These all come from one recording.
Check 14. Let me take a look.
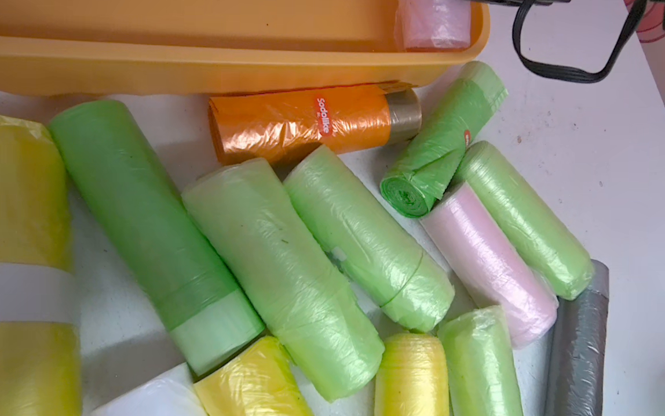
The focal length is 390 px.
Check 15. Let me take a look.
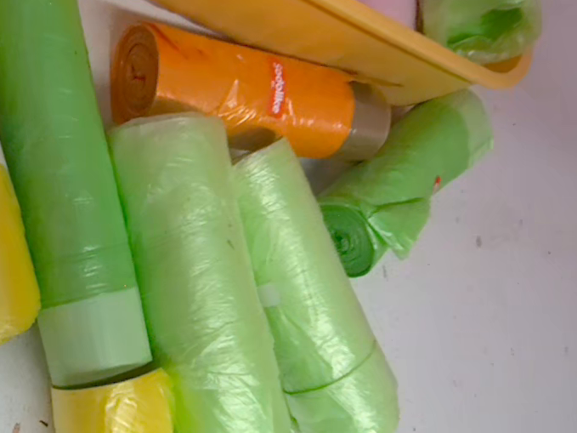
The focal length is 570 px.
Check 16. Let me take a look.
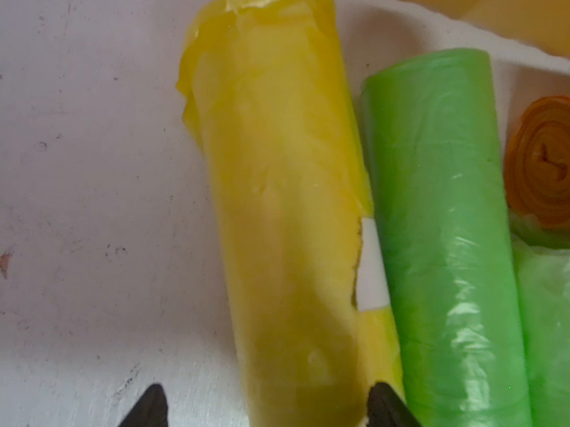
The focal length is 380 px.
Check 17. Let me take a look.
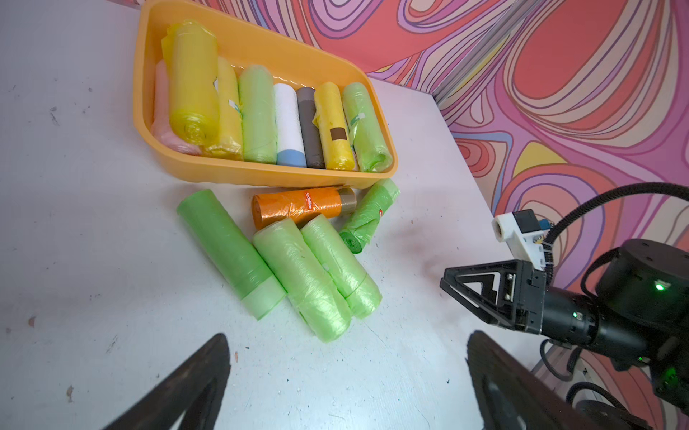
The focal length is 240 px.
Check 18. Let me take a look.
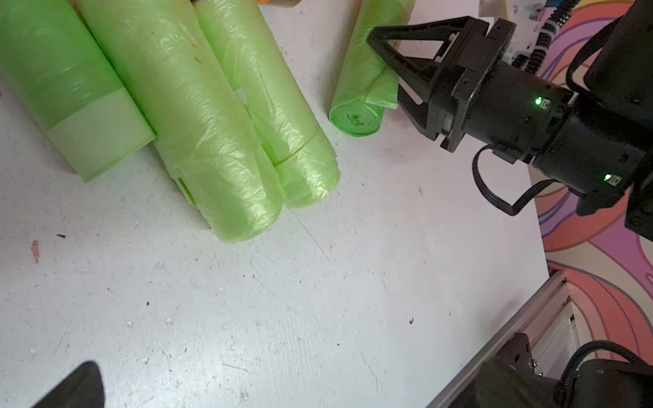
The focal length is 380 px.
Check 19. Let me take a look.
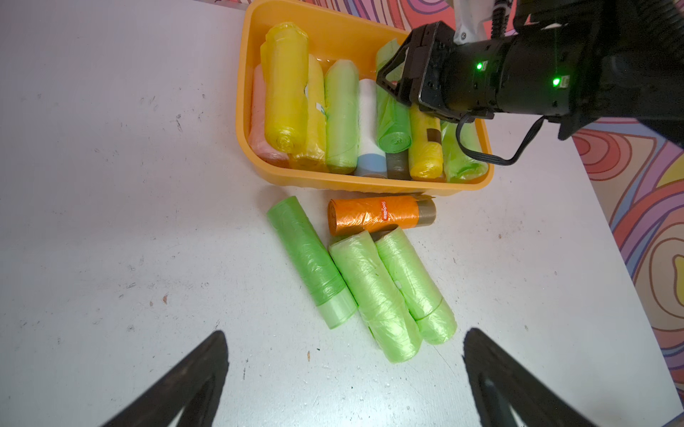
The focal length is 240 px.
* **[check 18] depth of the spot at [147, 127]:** 0.179 metres.
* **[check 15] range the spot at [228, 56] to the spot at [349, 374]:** 0.140 metres.
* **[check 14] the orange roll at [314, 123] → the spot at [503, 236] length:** 0.164 metres.
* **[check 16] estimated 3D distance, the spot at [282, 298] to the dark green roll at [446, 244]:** 0.053 metres.
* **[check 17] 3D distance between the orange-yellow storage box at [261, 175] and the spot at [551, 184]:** 0.672 metres.
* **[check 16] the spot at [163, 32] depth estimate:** 0.137 metres.
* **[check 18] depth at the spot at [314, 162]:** 0.238 metres.
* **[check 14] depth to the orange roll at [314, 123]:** 0.269 metres.
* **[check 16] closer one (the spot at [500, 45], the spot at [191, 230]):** The spot at [191, 230].
